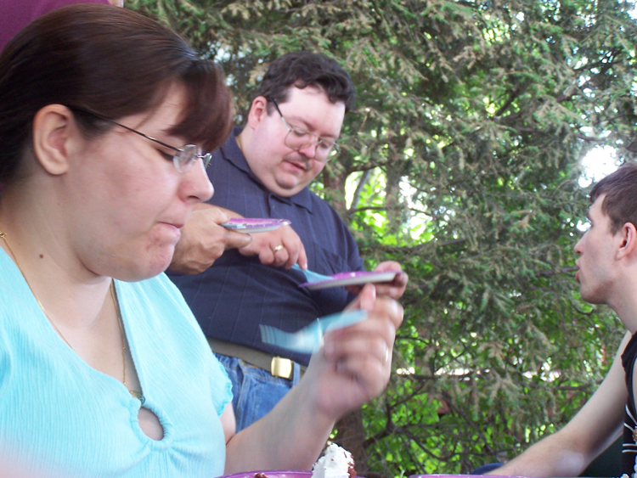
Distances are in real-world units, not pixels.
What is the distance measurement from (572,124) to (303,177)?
237 cm

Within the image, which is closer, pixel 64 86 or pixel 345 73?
pixel 64 86

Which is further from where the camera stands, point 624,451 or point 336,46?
point 336,46

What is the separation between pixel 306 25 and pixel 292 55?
141 centimetres

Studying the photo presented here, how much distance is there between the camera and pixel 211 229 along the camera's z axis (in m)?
1.88

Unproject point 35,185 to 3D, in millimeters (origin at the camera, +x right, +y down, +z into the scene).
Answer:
(-535, -101, 1042)

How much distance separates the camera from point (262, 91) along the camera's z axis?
2666 mm

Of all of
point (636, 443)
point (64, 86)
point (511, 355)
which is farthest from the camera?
point (511, 355)

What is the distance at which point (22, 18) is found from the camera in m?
1.39

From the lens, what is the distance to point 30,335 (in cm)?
97

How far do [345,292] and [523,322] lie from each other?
6.10 feet

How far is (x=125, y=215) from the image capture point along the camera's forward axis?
1.04 m

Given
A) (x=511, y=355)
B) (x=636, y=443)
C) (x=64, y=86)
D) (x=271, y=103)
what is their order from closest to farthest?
(x=64, y=86)
(x=636, y=443)
(x=271, y=103)
(x=511, y=355)

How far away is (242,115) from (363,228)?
1.21m

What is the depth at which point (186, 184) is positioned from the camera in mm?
1120

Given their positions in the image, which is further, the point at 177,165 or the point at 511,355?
the point at 511,355

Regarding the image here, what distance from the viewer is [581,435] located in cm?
222

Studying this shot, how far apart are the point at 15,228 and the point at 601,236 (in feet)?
7.47

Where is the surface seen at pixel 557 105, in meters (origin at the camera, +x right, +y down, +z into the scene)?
(1.62, -0.90, 3.74)

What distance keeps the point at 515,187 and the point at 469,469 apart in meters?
2.11

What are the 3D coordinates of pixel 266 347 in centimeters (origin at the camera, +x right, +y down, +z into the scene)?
(-20, 42, 211)

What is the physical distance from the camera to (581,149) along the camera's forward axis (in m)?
3.90

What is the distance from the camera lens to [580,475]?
2.26 m
